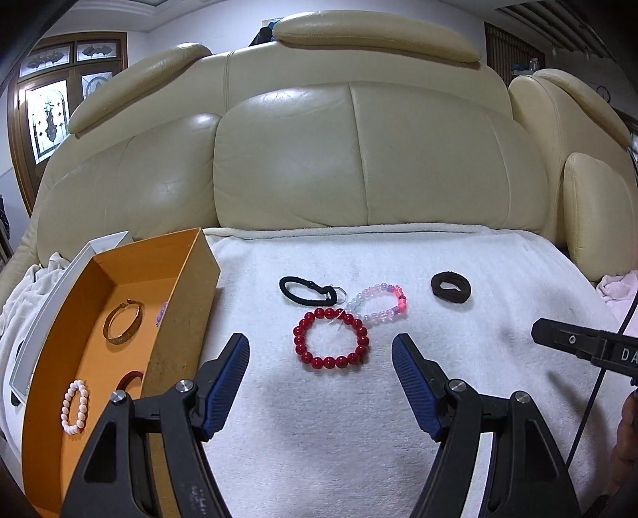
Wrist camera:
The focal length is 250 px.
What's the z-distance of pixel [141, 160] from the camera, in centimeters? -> 35 centimeters.
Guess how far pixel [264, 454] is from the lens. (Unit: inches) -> 5 inches.
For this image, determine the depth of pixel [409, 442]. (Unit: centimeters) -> 13 centimeters.
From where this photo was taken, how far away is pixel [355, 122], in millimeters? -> 311 millimeters.
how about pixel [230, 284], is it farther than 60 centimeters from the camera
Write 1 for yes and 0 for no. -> 0
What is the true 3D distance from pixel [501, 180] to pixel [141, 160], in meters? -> 0.67 meters.
